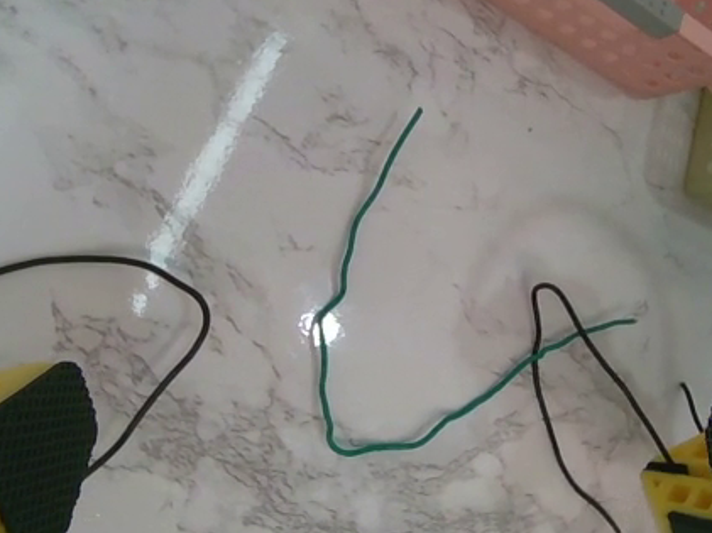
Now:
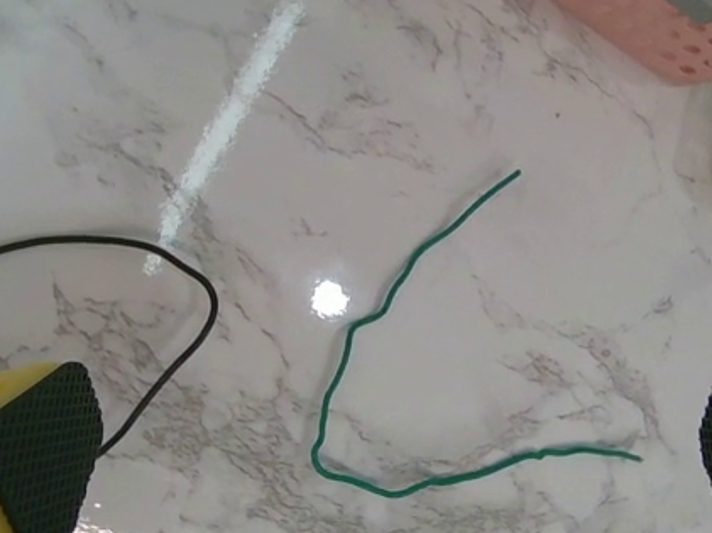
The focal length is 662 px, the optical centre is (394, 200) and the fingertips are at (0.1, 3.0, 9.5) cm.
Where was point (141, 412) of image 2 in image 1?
[137, 423]
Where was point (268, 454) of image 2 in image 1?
[261, 462]
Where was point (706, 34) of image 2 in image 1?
[664, 48]
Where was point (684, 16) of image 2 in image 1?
[642, 32]
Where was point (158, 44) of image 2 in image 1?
[148, 73]
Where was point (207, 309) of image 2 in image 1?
[200, 323]
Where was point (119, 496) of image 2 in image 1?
[118, 507]
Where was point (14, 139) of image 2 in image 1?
[12, 166]
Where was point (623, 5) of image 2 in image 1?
[586, 25]
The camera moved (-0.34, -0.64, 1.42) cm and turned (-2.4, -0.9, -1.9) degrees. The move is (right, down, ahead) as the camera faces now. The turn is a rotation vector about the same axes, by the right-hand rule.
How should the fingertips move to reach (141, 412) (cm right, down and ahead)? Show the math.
In image 1: (137, 423)
Lens distortion: small
Without the rotation = (137, 423) rotated by (2.4, 0.9, 1.9) degrees = (145, 383)
Parallax in y = 383 - 412 = -29 px
Pixels from centre = 383 - 200 = 183 px
Depth = (focal length * move down - pixels from centre * move ahead) / parallax = (662 * (-0.64) - 183 * 1.42) / (-29) = (-423.68 - 259.86) / (-29) = -683.54 / (-29) = 23.6 cm
Right of the camera = (x - centre x) * depth / focal length = (141 - 394) * 23.6 / 662 = -9.0 cm
Down from the camera = (y - centre y) * depth / focal length = (412 - 200) * 23.6 / 662 = 7.6 cm
From the fingertips = (right, down, depth) - fingertips = (-9.0, 7.6, 23.6) - (0.1, 3.0, 9.5) = (-9.1, 4.6, 14.1) cm
Between the fingers? no
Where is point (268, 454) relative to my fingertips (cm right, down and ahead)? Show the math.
In image 1: (261, 462)
Lens distortion: small
Without the rotation = (261, 462) rotated by (2.4, 0.9, 1.9) degrees = (266, 425)
Parallax in y = 425 - 454 = -29 px
Pixels from centre = 425 - 200 = 225 px
Depth = (focal length * move down - pixels from centre * move ahead) / parallax = (662 * (-0.64) - 225 * 1.42) / (-29) = (-423.68 - 319.5) / (-29) = -743.18 / (-29) = 25.6 cm
Right of the camera = (x - centre x) * depth / focal length = (268 - 394) * 25.6 / 662 = -4.9 cm
Down from the camera = (y - centre y) * depth / focal length = (454 - 200) * 25.6 / 662 = 9.8 cm
From the fingertips = (right, down, depth) - fingertips = (-4.9, 9.8, 25.6) - (0.1, 3.0, 9.5) = (-5.0, 6.8, 16.1) cm
Between the fingers? no
